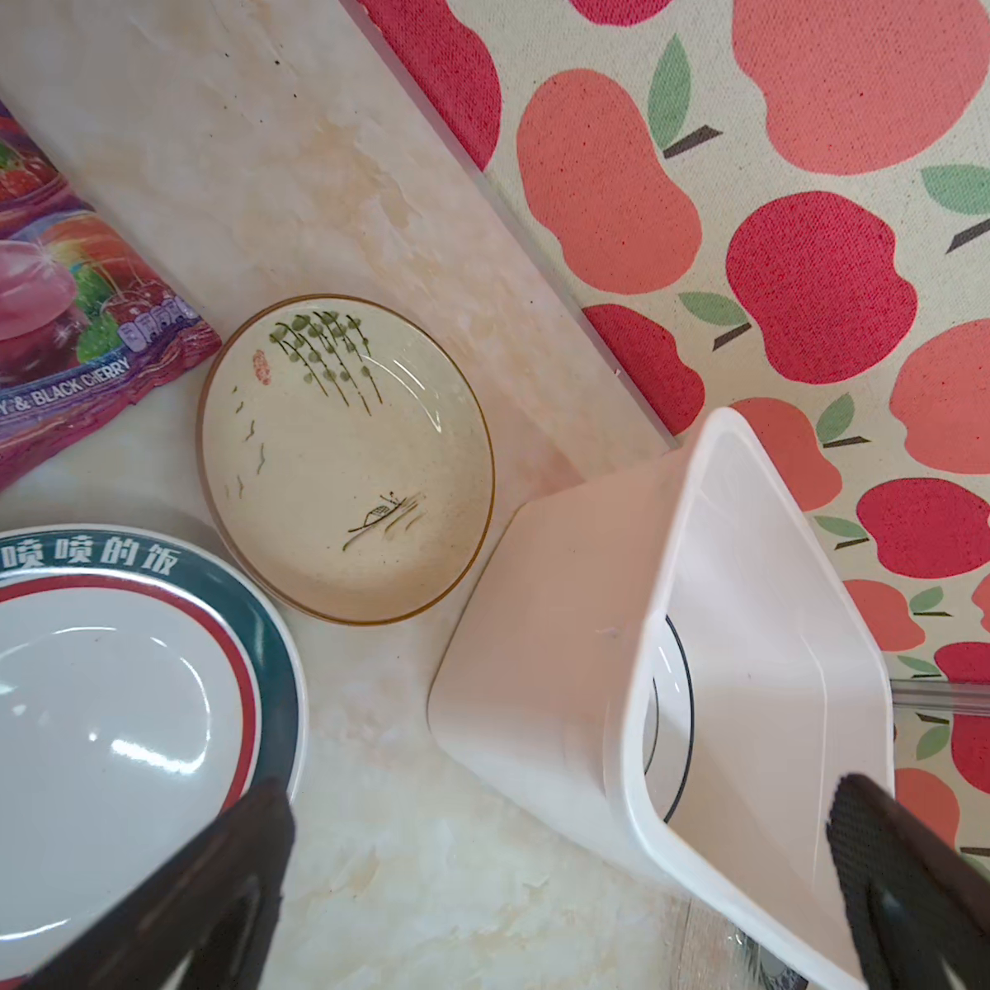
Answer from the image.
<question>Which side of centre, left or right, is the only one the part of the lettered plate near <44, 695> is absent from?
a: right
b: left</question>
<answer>a</answer>
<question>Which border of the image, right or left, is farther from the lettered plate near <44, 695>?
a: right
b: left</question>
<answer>a</answer>
